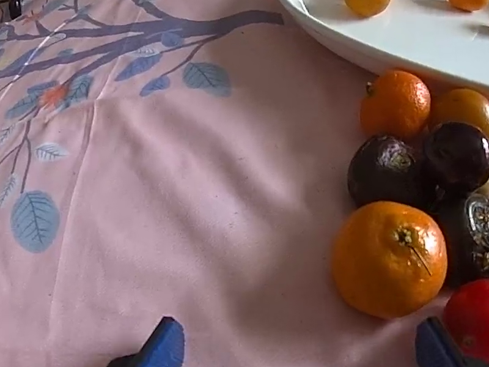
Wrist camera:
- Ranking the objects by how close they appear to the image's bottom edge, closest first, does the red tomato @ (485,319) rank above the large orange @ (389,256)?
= yes
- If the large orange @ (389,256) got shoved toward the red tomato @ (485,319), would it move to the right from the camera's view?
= yes
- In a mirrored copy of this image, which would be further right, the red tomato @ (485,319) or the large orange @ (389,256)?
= the large orange
